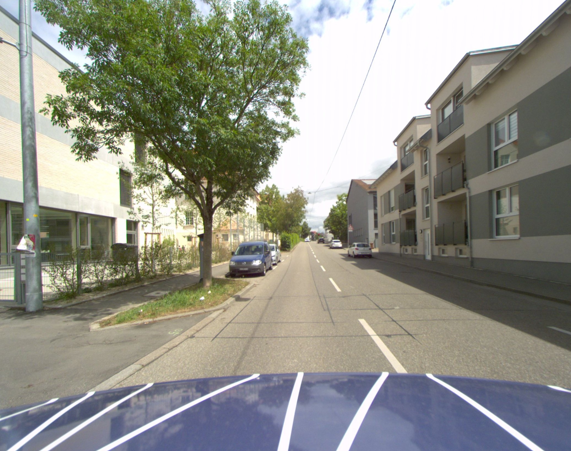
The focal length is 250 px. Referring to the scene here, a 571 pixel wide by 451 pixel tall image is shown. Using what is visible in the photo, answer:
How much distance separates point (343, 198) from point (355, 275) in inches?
2301

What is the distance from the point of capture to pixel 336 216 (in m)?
66.6

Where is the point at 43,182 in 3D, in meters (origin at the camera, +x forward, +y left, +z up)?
(13.41, 11.82, 2.05)

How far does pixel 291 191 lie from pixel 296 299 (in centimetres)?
3461

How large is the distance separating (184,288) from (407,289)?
8.12 metres

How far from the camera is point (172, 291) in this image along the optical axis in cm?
900

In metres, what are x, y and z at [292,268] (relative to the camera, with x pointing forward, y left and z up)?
(16.76, -0.56, -2.90)

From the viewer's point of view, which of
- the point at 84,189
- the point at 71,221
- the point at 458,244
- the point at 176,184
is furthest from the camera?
the point at 71,221

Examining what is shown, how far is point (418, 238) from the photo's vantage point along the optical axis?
1725 centimetres

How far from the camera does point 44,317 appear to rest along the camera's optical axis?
236 inches

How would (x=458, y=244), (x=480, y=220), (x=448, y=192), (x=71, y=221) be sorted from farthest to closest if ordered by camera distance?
1. (x=71, y=221)
2. (x=448, y=192)
3. (x=458, y=244)
4. (x=480, y=220)

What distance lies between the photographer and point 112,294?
8.10m

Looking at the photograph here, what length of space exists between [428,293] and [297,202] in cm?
3108

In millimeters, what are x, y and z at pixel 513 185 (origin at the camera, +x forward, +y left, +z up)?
(9247, -8792, 1531)

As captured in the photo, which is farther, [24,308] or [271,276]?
[271,276]

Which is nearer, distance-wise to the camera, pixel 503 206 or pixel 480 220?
pixel 503 206

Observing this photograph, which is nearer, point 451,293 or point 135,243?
point 451,293

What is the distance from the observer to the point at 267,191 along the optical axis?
6370 cm

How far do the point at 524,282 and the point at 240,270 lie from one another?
11151 millimetres

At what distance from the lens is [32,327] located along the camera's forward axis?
536 centimetres

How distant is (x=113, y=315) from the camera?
20.3 ft

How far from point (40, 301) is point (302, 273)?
10.2 m

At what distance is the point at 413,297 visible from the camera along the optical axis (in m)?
7.03
